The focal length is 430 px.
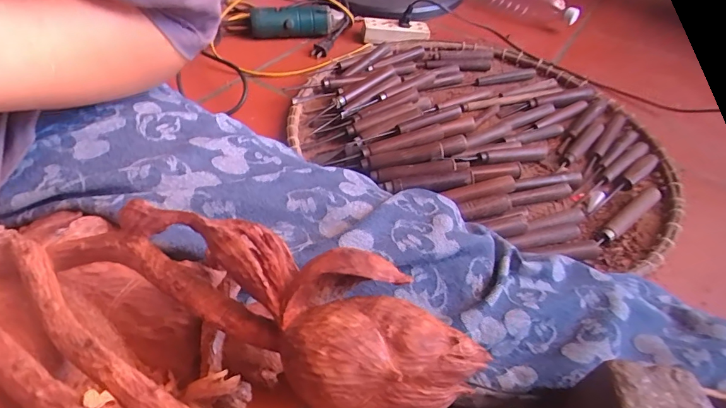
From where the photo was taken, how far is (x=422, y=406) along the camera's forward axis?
0.416 ft

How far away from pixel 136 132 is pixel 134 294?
131 millimetres

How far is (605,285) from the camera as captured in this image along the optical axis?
1.084 feet

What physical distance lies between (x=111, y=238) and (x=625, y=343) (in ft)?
1.122

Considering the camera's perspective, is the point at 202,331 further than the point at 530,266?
No

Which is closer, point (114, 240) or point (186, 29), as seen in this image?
point (114, 240)

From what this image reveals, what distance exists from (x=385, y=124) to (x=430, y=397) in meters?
0.480

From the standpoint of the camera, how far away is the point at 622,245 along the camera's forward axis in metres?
0.480

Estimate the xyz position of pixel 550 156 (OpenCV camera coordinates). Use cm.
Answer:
(25.7, -6.5, 58.3)

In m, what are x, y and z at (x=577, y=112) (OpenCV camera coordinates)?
(0.303, -0.128, 0.598)

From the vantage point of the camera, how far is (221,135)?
31.7cm

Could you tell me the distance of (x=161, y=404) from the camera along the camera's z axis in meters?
0.126

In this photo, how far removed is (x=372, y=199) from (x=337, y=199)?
2.7cm

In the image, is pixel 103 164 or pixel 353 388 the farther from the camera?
pixel 103 164

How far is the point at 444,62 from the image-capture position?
0.741 metres

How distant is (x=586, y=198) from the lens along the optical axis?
0.547m

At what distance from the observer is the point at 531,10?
88.1 centimetres

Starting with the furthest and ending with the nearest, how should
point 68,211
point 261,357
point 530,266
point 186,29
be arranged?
1. point 530,266
2. point 186,29
3. point 68,211
4. point 261,357

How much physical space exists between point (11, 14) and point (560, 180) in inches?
21.33

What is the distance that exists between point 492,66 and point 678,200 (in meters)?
0.395

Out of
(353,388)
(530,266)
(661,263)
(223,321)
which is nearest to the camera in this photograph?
(353,388)

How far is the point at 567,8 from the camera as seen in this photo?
2.576 feet

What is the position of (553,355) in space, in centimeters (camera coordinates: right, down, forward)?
(13.6, 10.8, 30.3)
